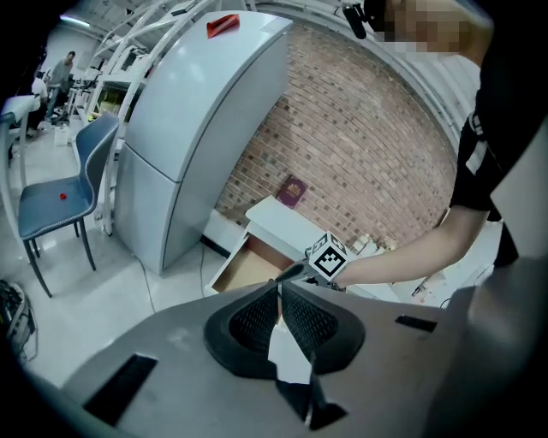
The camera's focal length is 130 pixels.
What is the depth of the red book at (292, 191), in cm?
94.5
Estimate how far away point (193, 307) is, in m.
0.051
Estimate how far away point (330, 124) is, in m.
0.813
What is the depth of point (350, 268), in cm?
27.0
